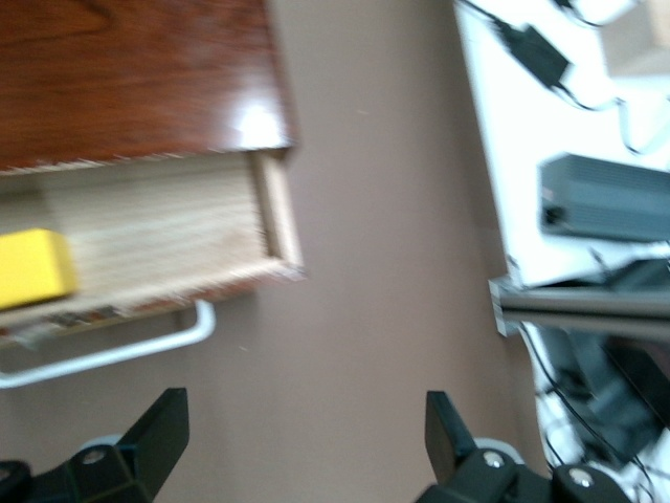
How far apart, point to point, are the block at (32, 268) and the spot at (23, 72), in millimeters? About 133 mm
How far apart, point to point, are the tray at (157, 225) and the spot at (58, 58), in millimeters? About 143 mm
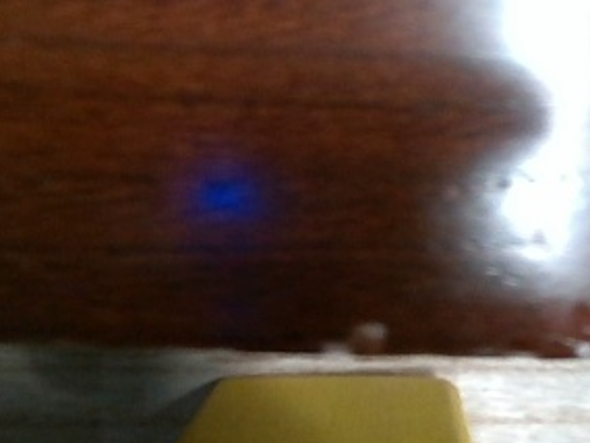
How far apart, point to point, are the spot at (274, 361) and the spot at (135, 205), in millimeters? About 97 mm
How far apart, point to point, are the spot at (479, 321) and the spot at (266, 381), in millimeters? About 91 mm
